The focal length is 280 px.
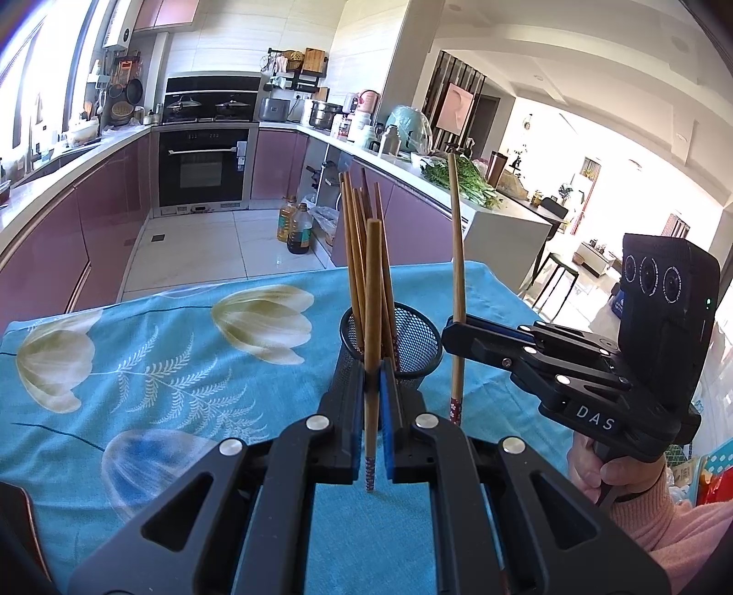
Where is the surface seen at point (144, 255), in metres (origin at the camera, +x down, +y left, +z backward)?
(-0.269, 1.493, -1.423)

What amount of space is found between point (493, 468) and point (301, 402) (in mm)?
229

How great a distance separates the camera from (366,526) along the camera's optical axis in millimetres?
173

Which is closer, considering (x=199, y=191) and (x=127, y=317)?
(x=127, y=317)

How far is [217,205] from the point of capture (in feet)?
6.791

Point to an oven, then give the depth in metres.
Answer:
(202,165), 1.787 metres

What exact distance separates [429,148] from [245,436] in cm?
186.4

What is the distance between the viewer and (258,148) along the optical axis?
194.3 centimetres

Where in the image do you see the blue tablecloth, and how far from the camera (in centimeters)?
[161, 366], 22.7 centimeters

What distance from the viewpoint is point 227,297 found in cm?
32.4

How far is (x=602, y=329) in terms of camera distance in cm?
253.3

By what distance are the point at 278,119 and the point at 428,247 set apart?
1919 mm

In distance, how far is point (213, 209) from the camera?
2073 mm

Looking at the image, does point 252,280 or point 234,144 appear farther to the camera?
point 234,144

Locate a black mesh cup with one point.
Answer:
(415, 341)

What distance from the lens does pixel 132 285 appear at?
1.197 m

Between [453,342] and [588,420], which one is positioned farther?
[453,342]

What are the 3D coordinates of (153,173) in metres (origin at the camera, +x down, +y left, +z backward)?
(-0.955, 1.693, -1.566)

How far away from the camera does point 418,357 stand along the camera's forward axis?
260mm

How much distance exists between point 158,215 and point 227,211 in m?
0.638
